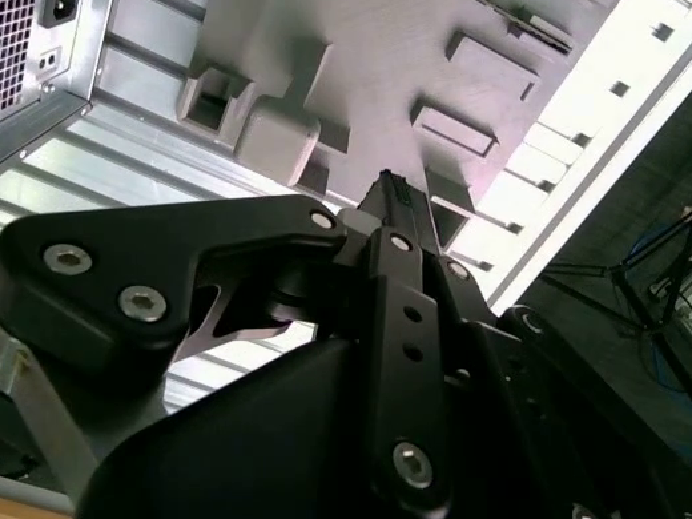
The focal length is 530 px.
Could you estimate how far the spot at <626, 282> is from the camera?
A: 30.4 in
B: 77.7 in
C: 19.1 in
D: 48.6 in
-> D
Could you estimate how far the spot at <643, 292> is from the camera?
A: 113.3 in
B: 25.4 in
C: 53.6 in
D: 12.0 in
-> C
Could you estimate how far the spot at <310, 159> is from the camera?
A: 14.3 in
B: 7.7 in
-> A
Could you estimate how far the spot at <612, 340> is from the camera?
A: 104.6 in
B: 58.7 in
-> B
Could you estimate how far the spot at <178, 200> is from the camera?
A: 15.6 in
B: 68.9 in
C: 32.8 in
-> A
